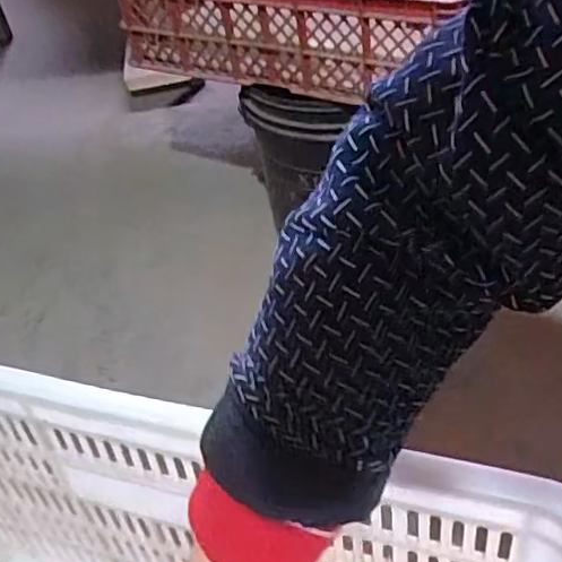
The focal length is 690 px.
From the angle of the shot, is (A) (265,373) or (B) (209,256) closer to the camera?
(A) (265,373)

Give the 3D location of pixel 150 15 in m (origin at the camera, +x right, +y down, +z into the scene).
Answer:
(-0.218, -0.444, 1.136)

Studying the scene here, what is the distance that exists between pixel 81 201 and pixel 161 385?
0.52 metres

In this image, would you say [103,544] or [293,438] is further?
[103,544]

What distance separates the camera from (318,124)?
3.640 feet

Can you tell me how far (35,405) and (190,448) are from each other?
109 mm

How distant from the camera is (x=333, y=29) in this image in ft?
3.25

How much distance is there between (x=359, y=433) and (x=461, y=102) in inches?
6.22

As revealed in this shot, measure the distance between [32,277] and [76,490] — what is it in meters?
1.05

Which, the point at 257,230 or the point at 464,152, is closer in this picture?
the point at 464,152

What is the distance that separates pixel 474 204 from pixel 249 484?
167 mm

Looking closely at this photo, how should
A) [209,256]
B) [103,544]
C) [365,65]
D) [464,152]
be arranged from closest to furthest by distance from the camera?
[464,152] < [103,544] < [365,65] < [209,256]

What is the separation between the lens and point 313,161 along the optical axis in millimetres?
1184

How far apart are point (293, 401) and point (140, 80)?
1.72 metres

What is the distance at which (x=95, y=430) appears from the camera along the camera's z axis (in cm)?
44.5

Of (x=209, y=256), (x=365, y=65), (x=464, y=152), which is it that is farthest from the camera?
(x=209, y=256)

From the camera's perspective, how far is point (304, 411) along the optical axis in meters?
0.32

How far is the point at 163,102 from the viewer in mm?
2006

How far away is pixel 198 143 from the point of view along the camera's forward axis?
68.25 inches

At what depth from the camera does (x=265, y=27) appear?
41.27 inches

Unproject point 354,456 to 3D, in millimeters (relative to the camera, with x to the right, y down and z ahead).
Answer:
(34, 81, 324)

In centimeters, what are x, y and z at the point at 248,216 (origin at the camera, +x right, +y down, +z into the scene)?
(-7.8, -15.4, 164.2)

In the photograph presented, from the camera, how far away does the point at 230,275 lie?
157.2 centimetres
